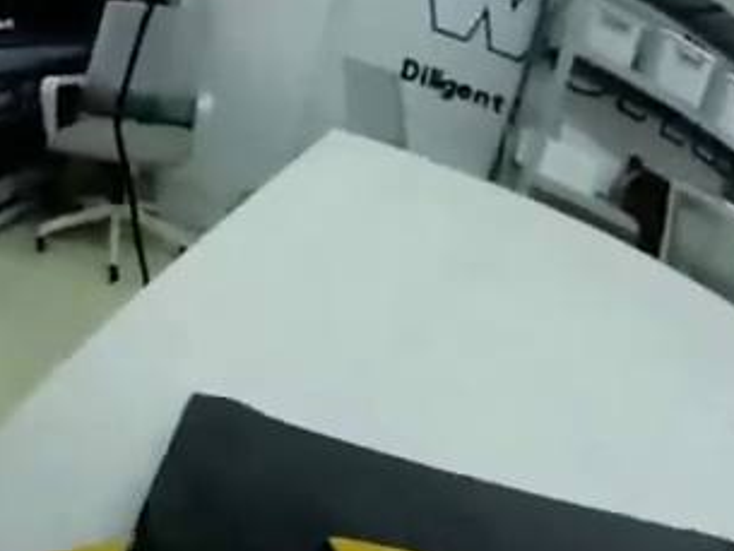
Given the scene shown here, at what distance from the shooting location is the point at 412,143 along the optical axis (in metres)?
2.427

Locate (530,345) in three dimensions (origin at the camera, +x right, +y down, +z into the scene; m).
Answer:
(0.111, 0.043, 0.328)

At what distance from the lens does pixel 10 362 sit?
3.493 feet

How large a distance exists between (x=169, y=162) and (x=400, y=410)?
1.526 meters

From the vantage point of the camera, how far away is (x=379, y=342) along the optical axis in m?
0.262

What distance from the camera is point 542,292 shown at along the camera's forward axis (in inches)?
17.14

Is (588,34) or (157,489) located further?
(588,34)

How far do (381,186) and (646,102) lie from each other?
7.764 ft

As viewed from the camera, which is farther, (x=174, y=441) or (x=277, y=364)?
(x=277, y=364)

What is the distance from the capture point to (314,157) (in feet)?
1.989

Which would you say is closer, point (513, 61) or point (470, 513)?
point (470, 513)

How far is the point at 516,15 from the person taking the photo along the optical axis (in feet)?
7.140

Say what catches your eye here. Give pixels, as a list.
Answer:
- office chair (107, 128)

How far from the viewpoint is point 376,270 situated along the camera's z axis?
0.348m

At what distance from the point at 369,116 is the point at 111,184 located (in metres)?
1.022

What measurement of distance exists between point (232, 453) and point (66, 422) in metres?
0.057

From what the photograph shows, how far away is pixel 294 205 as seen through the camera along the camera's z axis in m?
0.417

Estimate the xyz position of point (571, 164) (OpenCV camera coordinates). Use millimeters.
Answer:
(820, -434, 1872)
